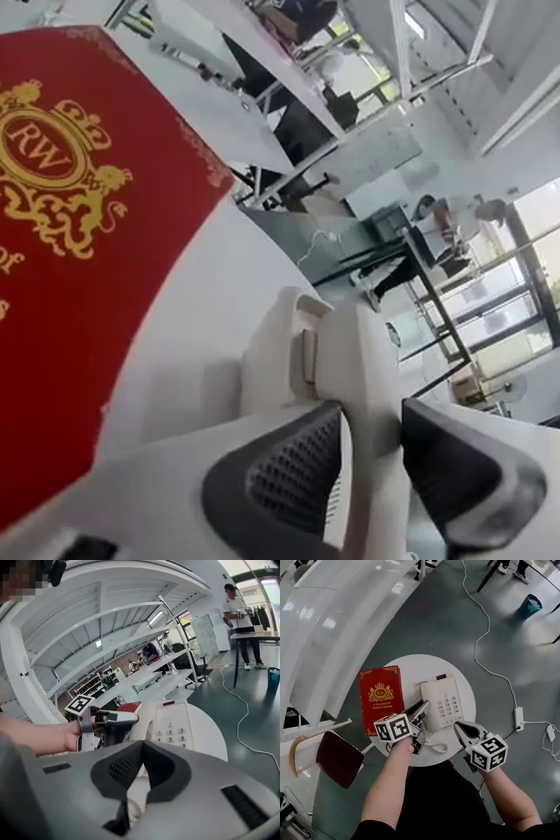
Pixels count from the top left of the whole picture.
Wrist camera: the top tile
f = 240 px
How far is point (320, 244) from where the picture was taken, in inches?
84.9 inches
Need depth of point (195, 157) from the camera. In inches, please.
6.0 inches
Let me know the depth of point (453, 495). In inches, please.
1.9 inches
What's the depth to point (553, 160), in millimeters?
2221 millimeters
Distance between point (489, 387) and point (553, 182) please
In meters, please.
4.625 meters
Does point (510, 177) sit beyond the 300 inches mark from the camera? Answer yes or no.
no
